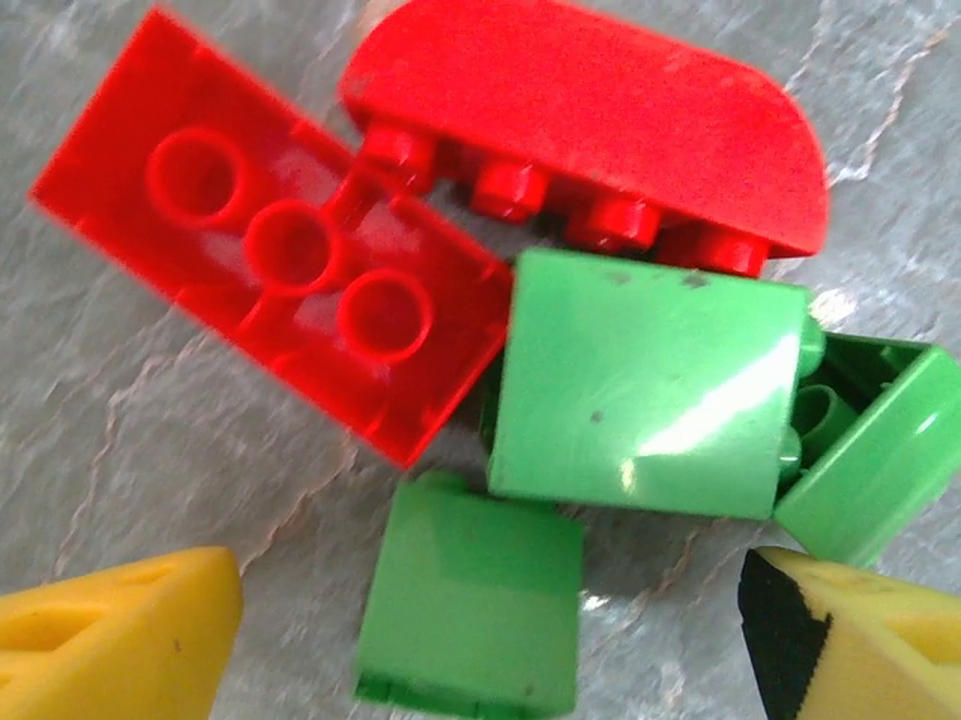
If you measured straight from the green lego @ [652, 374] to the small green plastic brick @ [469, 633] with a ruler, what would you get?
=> approx. 0.045 meters
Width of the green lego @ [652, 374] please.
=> approx. 0.037 meters
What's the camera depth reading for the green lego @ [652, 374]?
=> approx. 0.074 meters
